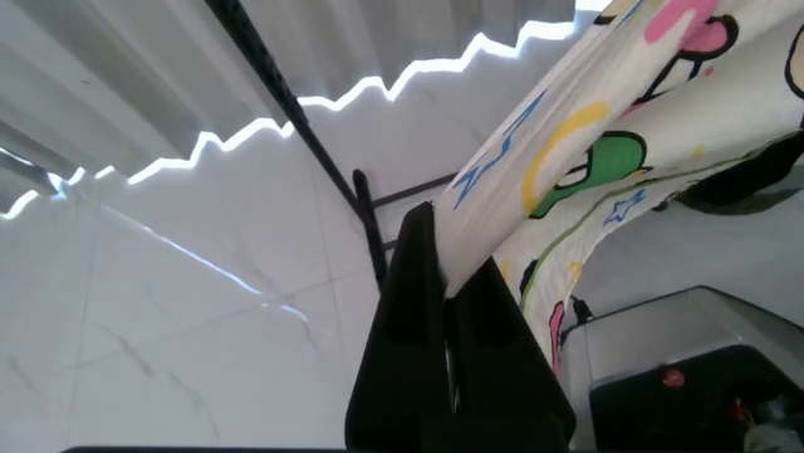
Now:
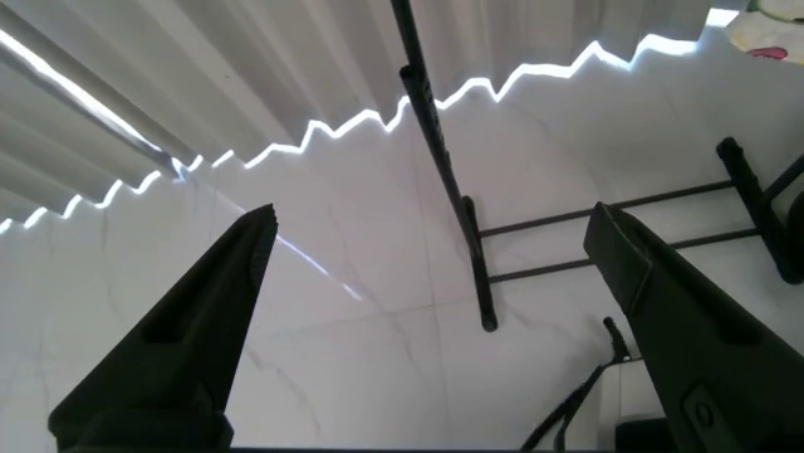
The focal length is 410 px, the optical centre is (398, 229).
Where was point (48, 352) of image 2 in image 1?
out of view
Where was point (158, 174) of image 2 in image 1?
[34, 194]
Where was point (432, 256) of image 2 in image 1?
[331, 239]
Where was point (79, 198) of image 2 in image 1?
out of view
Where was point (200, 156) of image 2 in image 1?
[81, 169]
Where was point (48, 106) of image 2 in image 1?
out of view
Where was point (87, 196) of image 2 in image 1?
out of view
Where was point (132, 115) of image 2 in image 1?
out of view
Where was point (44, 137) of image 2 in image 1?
out of view
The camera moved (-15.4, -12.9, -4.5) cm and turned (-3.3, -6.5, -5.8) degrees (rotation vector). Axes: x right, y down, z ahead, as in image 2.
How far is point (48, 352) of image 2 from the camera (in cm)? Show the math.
Match in image 1: out of view, so can't triangulate
Depth ≈ 140.2 cm
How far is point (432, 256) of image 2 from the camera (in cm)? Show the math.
Match in image 1: (331, 239)
Lens distortion: small
With the camera's turn undone = (331, 239) rotated by (3.3, 6.5, 5.8) degrees = (379, 211)
Parallax in x = 379 − 432 = -53 px
Pixels from centre = 379 − 398 = -19 px
Depth = (focal length × move right − pixels from centre × move ahead) / parallax = (410 × (-15.4) − (-19) × (-4.5)) / (-53) = (-6314 − 85.5) / (-53) = -6399.5 / (-53) = 120.7 cm
